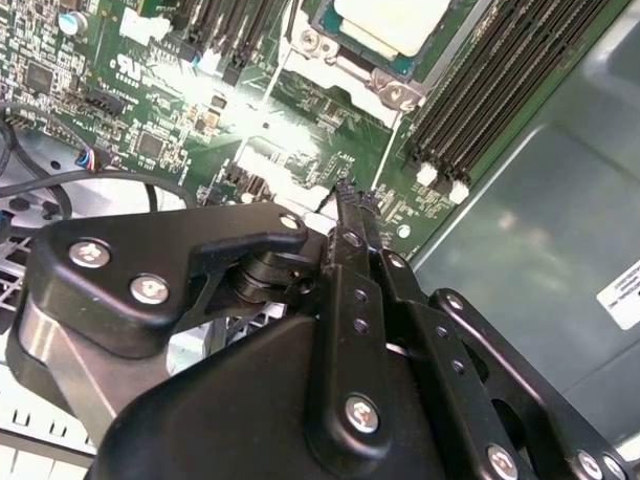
Operator: The cpu at (389, 11): more than 0.09 metres from the lens or not?
Robot: Yes.
Operator: Guess how far the point at (620, 100) is from the lens. [m]
Robot: 0.163 metres.
Operator: In terms of depth, which comes first from the camera: the point at (554, 452) or the point at (211, 100)?
Robot: The point at (554, 452).
Operator: between the point at (8, 323) and the point at (546, 427) which is further from camera
Robot: The point at (8, 323).
